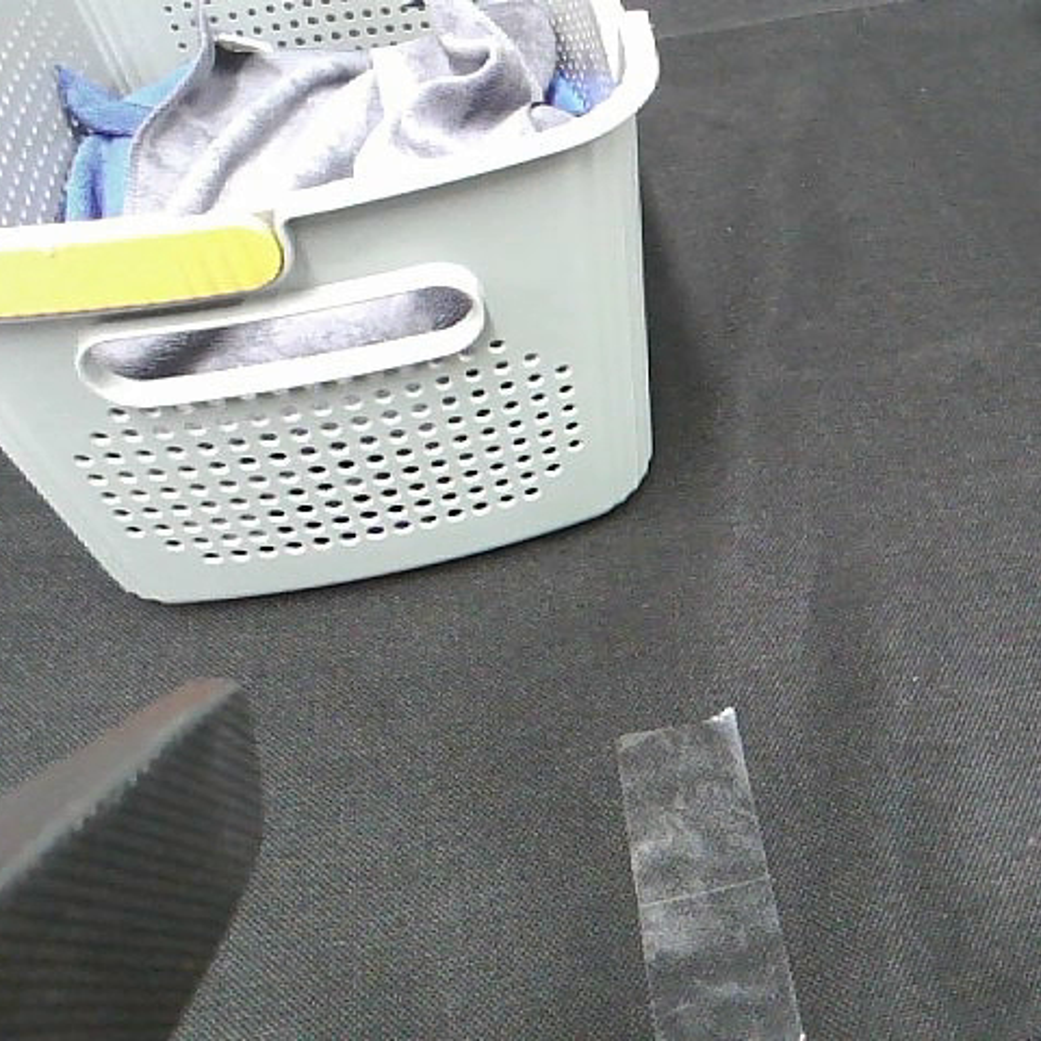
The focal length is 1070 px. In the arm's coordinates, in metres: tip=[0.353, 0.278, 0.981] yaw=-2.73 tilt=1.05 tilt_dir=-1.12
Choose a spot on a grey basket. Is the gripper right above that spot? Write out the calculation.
Grey basket: at (378, 350)
Where the gripper would land: below the image
Error right in the image ≈ -0.102 m
Error up in the image ≈ 0.203 m
Image right, in the arm's axes = (cos(yaw), sin(yaw)) = (cos(-2.73), sin(-2.73)) = (-0.916, -0.400)
Image up, in the arm's axes = (-sin(yaw), cos(yaw)) = (0.400, -0.916)
Move = error right · image right + error up · image up = -0.102 · (-0.916, -0.400) + 0.203 · (0.400, -0.916) = (0.175, -0.145) m
New position = tip + move = (0.353, 0.278) + (0.175, -0.145) = (0.528, 0.133) m
Distance to move = √(0.175² + (-0.145)²) = 0.227 m
Lined up (within 0.02 m)? 0.227 ≥ 0.02, so no
